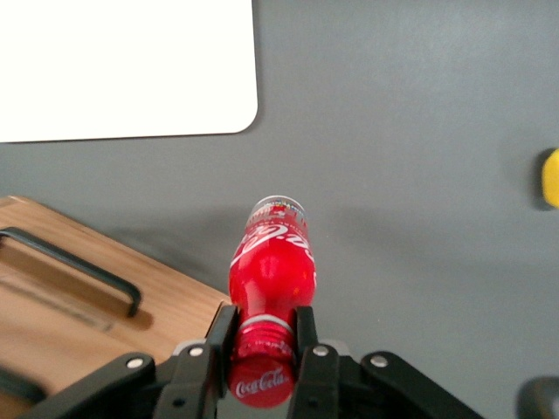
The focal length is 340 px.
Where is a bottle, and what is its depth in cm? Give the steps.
Position in the image: (272, 274)
Opposite edges: (231, 301), (311, 301)
Apparent span = 311 - 231 = 80 px
Physical span ~ 4.3 cm
Depth = focal length * physical span / apparent span = 340 * 4.3 / 80 = 18.3 cm
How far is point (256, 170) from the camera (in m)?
0.454
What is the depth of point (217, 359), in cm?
11.6
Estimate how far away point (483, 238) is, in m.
0.470
